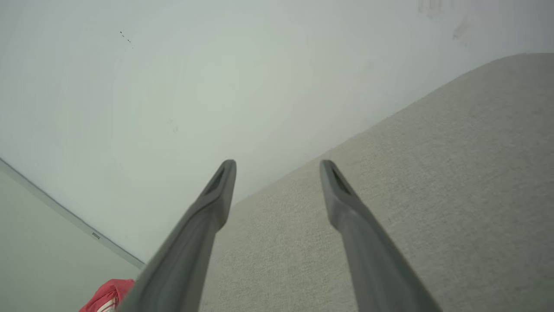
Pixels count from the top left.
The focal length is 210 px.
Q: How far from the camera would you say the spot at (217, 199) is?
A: 3.3 in
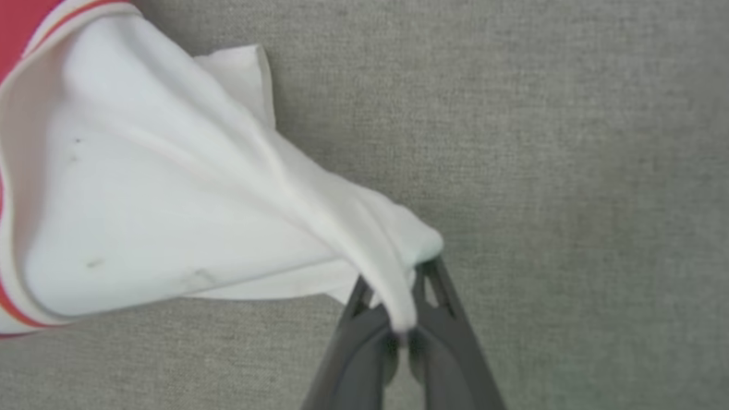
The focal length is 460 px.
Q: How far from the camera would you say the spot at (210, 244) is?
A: 5.3 in
